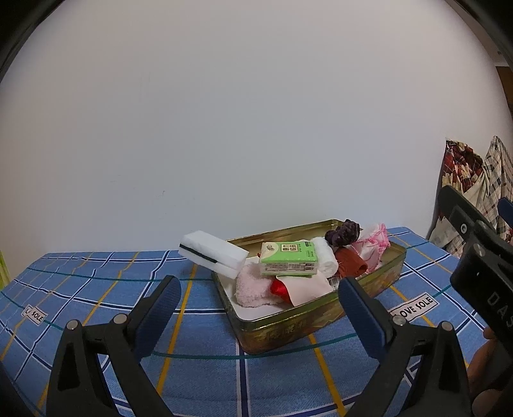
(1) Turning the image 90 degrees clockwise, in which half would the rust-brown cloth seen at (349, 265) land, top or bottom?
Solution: bottom
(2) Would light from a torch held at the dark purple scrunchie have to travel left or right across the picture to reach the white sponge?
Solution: left
